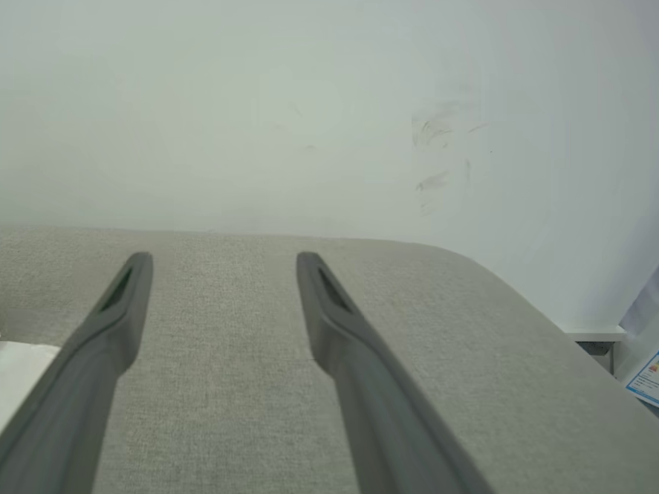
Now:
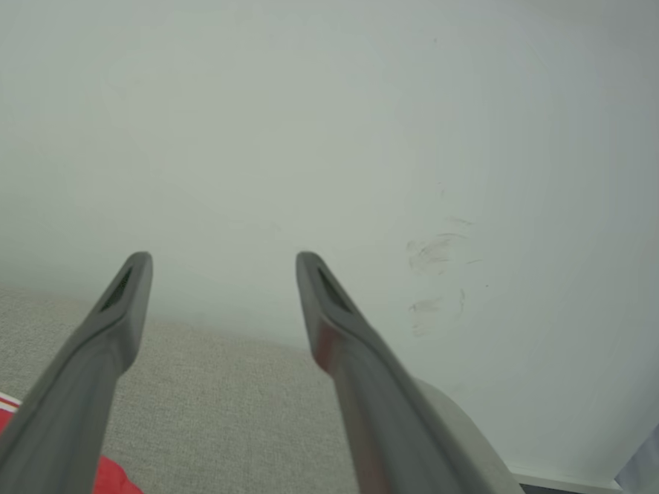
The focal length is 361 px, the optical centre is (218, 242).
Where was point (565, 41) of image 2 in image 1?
out of view
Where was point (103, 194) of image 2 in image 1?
[88, 120]
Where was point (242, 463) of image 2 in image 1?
[292, 328]
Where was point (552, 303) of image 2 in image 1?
[555, 159]
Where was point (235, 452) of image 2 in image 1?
[283, 321]
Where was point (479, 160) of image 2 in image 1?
[475, 15]
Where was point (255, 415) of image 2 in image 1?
[294, 290]
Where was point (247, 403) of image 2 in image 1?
[282, 282]
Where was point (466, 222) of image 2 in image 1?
[467, 87]
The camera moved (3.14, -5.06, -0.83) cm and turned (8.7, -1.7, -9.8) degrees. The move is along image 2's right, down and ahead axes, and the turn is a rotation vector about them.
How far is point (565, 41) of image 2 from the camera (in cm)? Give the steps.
In image 1: out of view, so can't triangulate
Depth by eye ≈ 44.0 cm
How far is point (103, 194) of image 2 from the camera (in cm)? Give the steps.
In image 1: (88, 120)
Lens distortion: small
With the camera's turn undone = (88, 120) rotated by (-8.7, 1.7, 9.8) degrees = (122, 161)
Shift in y = 161 - 194 = -33 px
Pixels from centre = 161 - 242 = -81 px
Depth = (focal length * move down - pixels from centre * move ahead) / shift = (361 * (-5.06) - (-81) * (-0.83)) / (-33) = (-1826.66 - 67.23) / (-33) = -1893.89 / (-33) = 57.4 cm
